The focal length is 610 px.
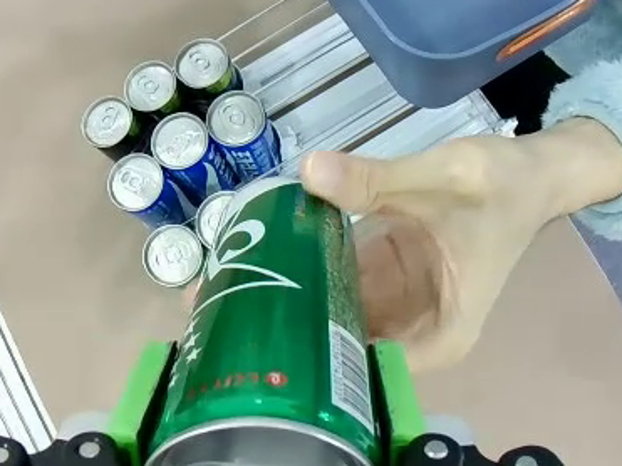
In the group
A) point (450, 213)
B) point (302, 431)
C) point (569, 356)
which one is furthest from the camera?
point (569, 356)

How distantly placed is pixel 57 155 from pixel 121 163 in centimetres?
21.4

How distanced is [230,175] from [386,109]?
7.53 inches

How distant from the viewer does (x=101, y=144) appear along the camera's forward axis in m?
0.531

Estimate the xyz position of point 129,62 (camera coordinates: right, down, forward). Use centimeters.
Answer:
(-21.6, -20.4, 68.2)

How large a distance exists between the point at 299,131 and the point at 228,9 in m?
0.184

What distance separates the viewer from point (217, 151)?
1.723ft

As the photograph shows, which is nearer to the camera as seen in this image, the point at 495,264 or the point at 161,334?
the point at 495,264

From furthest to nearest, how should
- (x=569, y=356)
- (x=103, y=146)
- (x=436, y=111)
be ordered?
1. (x=436, y=111)
2. (x=569, y=356)
3. (x=103, y=146)

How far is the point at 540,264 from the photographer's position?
1.976 ft

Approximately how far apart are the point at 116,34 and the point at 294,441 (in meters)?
0.689

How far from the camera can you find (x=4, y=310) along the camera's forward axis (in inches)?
25.26

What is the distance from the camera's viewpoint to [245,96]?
512mm

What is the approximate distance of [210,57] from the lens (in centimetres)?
53.8

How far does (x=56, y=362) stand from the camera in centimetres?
62.6

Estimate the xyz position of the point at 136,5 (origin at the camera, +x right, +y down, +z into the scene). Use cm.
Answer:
(-21.5, -28.4, 69.5)

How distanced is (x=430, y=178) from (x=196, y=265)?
278 millimetres

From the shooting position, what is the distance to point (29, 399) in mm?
755

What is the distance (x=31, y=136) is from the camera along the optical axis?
2.222ft

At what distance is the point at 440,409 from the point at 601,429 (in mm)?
181

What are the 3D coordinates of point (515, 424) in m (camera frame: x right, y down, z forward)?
(0.212, 0.197, 0.577)

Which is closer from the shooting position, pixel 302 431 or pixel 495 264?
pixel 302 431
